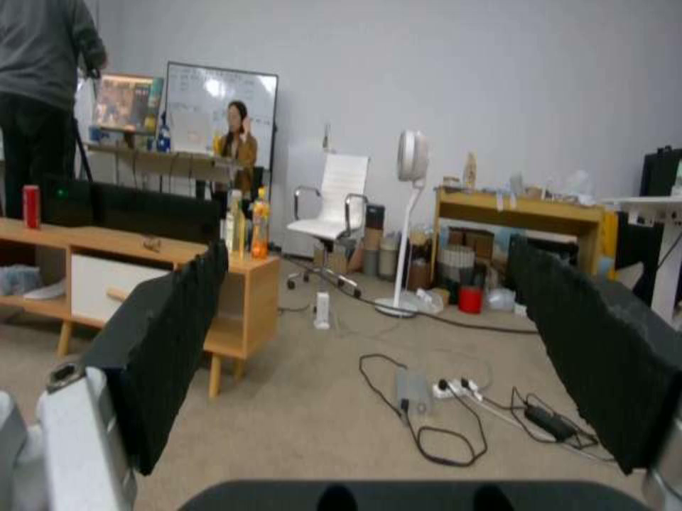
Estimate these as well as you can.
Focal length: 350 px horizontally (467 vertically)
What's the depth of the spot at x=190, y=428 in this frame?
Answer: 109 cm
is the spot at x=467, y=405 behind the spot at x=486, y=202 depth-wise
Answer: no
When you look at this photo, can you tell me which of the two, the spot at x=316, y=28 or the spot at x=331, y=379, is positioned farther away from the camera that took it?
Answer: the spot at x=316, y=28
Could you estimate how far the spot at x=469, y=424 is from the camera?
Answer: 129 cm
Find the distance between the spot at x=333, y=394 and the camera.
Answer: 139 cm
